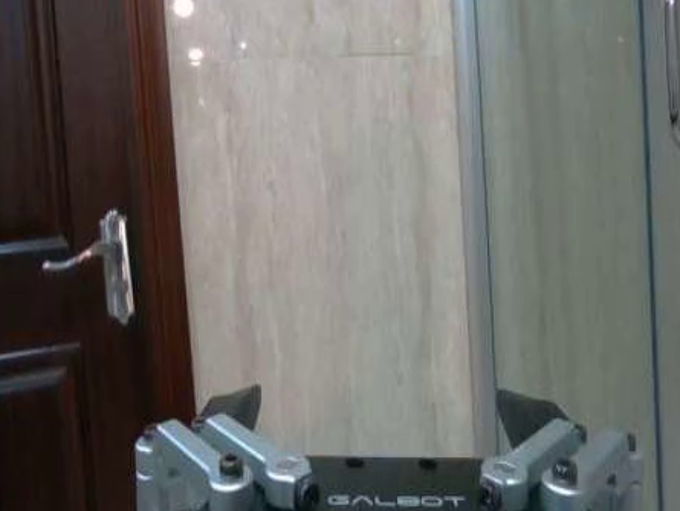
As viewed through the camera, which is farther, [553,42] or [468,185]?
[468,185]

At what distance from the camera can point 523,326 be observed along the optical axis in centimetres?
79.5

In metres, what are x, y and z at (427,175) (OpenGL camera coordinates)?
(0.161, 0.112, -0.903)

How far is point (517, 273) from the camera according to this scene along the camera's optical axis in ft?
2.652

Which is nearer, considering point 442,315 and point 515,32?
point 515,32

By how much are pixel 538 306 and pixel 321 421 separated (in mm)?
389

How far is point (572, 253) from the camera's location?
683 mm

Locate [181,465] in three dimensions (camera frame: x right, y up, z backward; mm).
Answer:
(-45, -45, -146)

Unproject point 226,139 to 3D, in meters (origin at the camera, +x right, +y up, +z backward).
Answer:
(-0.184, 0.144, -0.824)

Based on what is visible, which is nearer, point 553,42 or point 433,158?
point 553,42

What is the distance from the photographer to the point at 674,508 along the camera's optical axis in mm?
560

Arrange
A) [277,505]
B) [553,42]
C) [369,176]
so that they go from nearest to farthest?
[277,505]
[553,42]
[369,176]

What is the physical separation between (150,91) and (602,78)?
649 millimetres

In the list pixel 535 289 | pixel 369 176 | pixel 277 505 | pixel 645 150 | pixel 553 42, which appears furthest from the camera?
pixel 369 176

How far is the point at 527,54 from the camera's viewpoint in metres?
0.762

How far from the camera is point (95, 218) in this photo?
87.2 centimetres

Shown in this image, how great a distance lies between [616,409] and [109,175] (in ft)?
2.719

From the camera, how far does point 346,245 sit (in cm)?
87.4

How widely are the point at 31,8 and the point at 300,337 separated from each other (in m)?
0.609

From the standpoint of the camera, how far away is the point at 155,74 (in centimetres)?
77.9

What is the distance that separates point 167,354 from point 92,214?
238mm

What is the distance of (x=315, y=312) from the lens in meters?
0.867

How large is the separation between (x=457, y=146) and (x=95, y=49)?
648 mm
